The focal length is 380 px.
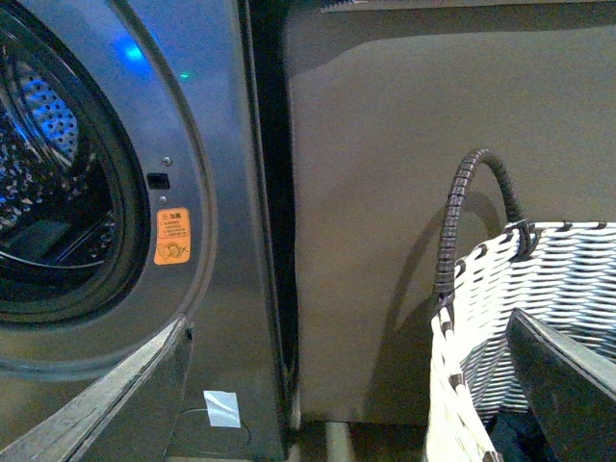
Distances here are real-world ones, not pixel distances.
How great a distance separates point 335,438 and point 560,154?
17.90 inches

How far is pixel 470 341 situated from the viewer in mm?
362

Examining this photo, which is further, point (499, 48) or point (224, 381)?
point (224, 381)

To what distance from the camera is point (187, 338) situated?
3.85 inches

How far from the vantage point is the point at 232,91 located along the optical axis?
295 millimetres

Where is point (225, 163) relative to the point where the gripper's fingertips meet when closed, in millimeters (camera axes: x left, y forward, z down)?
(78, 226, -84)

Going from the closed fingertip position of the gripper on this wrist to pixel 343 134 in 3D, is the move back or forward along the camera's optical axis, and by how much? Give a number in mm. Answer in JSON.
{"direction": "forward", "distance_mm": 228}

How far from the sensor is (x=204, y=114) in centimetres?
30.5

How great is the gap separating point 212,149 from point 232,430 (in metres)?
0.394

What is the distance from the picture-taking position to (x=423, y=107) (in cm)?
31.1

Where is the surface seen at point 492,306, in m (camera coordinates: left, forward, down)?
(-0.175, 0.362, 0.067)

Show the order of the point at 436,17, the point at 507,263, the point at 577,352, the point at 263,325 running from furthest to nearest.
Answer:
the point at 263,325 > the point at 507,263 > the point at 436,17 > the point at 577,352

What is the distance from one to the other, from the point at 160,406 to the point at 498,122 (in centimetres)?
32.6

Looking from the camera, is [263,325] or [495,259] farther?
[263,325]

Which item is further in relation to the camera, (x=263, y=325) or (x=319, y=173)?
(x=263, y=325)

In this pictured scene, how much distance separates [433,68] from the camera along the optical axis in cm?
29.7

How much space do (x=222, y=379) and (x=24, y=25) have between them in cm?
39.5

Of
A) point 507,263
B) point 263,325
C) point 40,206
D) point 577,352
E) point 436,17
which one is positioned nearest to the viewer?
point 577,352

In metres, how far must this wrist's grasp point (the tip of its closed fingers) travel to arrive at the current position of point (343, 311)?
0.340

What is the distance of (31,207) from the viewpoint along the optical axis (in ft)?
2.448

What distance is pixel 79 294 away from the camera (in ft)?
1.372

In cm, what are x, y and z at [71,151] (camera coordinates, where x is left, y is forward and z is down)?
(49.9, 80.1, -17.7)

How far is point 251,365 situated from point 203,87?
311 mm

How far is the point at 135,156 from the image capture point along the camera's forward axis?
0.334m

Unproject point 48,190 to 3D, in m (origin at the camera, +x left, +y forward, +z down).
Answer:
(0.538, 0.786, -0.094)

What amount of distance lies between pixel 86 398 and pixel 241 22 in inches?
11.04

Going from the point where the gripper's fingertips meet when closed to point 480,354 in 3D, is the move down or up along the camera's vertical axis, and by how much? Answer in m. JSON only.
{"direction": "down", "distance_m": 0.102}
